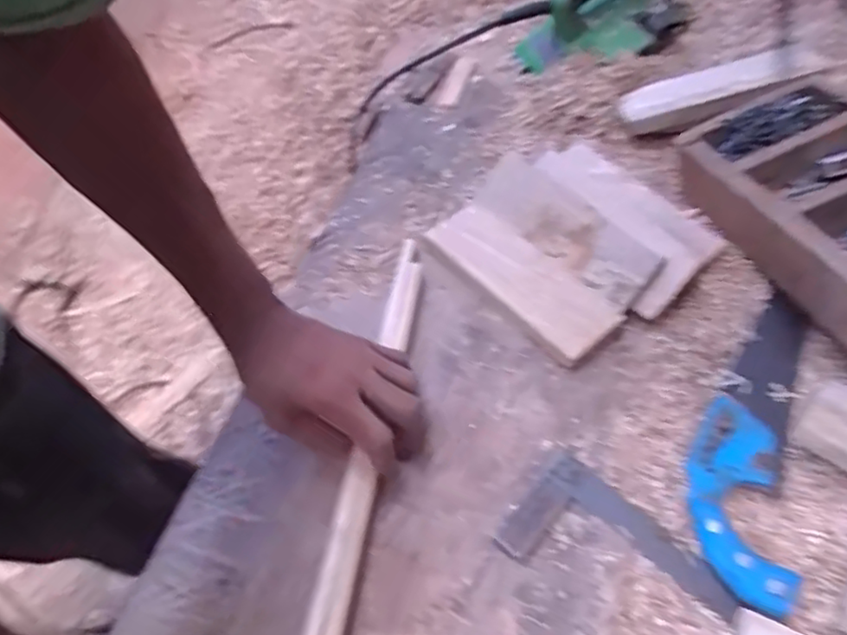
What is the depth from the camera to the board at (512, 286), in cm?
62.9
